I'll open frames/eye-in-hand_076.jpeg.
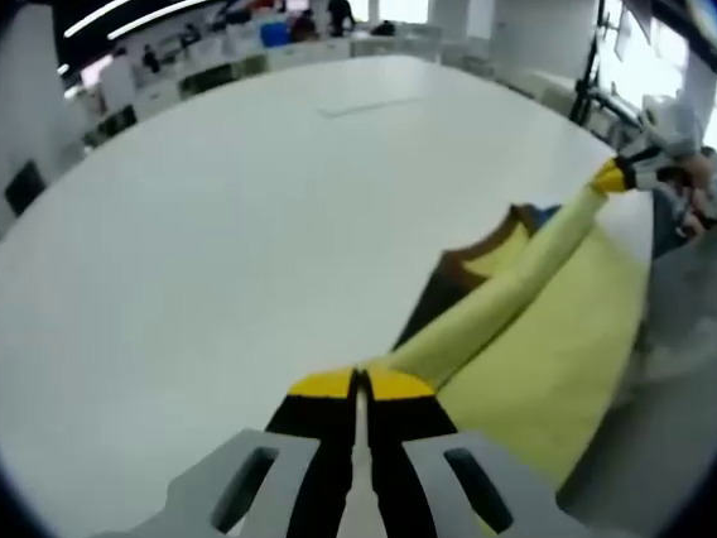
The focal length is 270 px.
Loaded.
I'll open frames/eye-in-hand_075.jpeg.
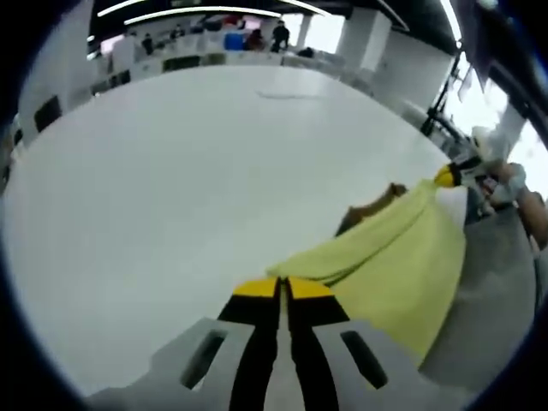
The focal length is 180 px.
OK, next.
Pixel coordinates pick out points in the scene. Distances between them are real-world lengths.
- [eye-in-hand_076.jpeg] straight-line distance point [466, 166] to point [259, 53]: 224.3 centimeters
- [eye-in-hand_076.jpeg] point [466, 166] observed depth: 32.6 centimeters
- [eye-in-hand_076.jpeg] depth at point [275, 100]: 51.6 centimeters
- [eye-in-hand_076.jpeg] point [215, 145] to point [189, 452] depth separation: 25.5 centimeters
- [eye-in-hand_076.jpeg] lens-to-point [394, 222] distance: 25.6 centimeters
